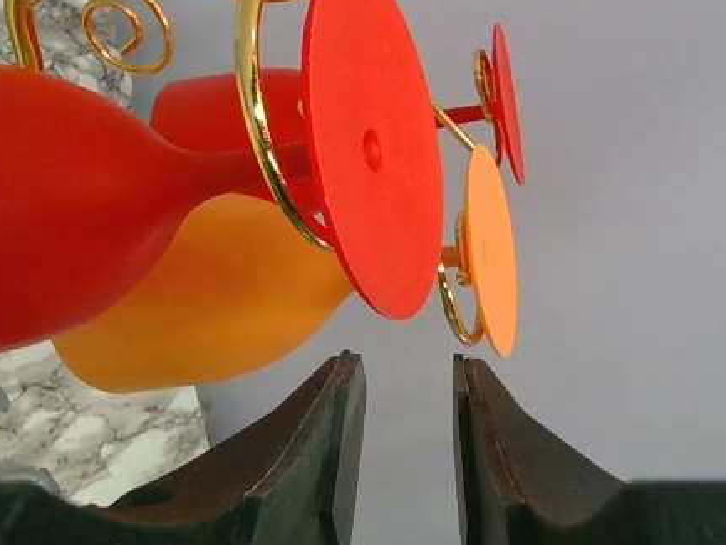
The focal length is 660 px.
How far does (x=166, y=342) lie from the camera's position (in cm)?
25.1

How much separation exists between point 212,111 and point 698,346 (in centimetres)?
36.1

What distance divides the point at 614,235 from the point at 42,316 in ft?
1.27

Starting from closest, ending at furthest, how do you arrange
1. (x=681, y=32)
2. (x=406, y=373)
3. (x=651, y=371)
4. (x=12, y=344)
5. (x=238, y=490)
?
1. (x=238, y=490)
2. (x=12, y=344)
3. (x=681, y=32)
4. (x=651, y=371)
5. (x=406, y=373)

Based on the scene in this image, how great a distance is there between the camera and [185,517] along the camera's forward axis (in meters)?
0.06

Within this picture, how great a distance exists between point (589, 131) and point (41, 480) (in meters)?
0.43

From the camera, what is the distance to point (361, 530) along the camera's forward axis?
608 mm

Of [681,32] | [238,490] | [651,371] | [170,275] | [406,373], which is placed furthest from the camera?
[406,373]

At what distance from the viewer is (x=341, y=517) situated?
0.370 feet

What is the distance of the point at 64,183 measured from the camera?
16.0 centimetres

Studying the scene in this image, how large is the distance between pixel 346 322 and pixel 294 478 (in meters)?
0.49

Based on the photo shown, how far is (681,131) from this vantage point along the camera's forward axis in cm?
42.7

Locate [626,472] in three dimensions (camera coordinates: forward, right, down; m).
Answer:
(0.490, 0.205, 0.156)

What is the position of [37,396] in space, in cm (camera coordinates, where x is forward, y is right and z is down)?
(46.5, -21.8, 8.4)

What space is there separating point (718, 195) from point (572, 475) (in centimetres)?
41.7

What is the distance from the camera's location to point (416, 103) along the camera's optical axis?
0.522 feet

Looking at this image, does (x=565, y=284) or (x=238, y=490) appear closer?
(x=238, y=490)

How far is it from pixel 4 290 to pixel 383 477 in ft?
1.53

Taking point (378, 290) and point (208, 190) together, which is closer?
point (378, 290)

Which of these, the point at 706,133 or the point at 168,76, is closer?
the point at 706,133

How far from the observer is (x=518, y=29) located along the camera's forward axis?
46.0cm

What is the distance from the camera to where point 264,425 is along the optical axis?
0.335 ft

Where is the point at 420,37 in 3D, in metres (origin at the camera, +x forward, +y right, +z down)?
(0.492, 0.043, -0.175)
